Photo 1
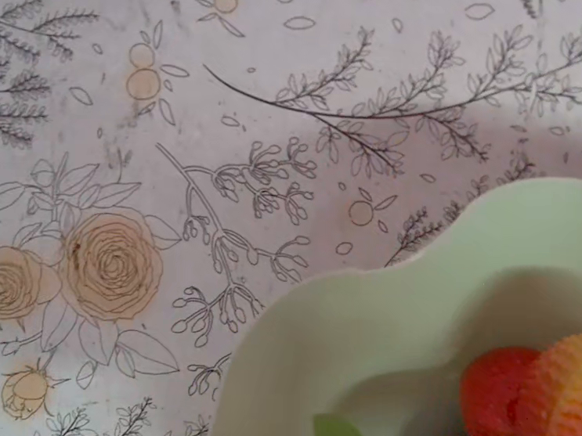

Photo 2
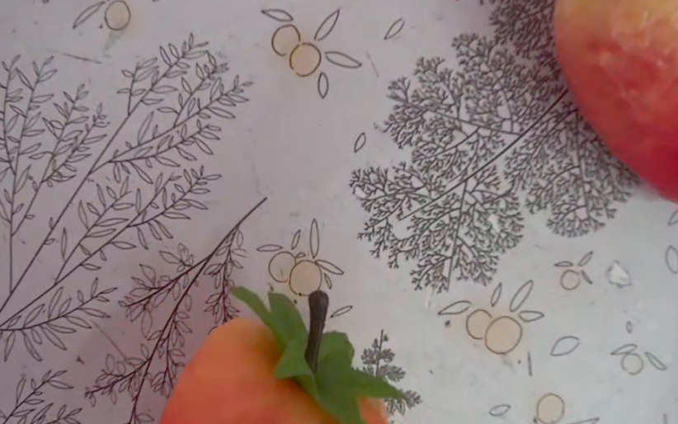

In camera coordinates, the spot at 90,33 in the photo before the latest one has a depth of 219 mm.
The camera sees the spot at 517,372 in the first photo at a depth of 145 mm.
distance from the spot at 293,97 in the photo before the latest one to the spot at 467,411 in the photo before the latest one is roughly 122 mm
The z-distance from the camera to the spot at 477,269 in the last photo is 165 mm.
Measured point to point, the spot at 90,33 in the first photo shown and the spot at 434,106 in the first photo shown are 132 mm apart.
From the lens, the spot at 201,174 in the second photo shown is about 168 mm away.
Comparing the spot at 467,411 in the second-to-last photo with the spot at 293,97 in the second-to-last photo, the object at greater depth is the spot at 293,97 in the second-to-last photo.
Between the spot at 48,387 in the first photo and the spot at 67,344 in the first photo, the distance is 17 mm.
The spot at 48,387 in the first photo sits 210 mm from the camera.
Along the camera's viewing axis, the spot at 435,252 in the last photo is 166 mm out.
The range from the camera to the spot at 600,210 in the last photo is 165 mm.
